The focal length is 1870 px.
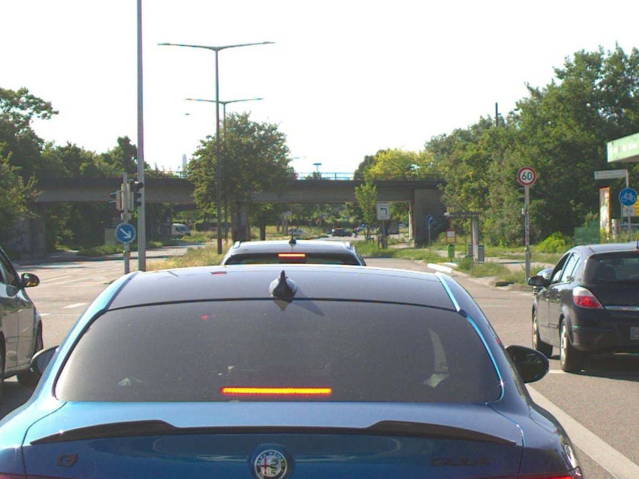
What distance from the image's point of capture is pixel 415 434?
475 cm

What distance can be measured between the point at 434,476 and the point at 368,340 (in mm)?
689

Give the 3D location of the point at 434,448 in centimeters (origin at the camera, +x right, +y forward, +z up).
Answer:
(28, 461, -51)

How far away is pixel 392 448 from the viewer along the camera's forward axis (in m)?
4.58

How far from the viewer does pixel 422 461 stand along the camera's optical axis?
4550mm

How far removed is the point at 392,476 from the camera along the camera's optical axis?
15.1ft

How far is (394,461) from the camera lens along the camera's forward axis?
456cm

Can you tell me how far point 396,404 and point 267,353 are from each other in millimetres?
348

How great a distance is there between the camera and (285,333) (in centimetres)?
510

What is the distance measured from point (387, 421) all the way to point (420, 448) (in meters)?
0.30

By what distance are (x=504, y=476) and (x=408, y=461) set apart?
26 centimetres

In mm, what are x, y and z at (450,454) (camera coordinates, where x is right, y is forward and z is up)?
(318, 4542, -522)

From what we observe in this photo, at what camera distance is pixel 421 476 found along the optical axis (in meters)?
4.58

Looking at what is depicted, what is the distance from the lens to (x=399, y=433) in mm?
4702

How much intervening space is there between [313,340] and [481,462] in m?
0.76

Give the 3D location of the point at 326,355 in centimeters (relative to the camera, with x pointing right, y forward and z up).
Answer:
(2, 473, -29)

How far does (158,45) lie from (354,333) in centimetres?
5710

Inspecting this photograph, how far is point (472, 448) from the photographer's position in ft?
15.6
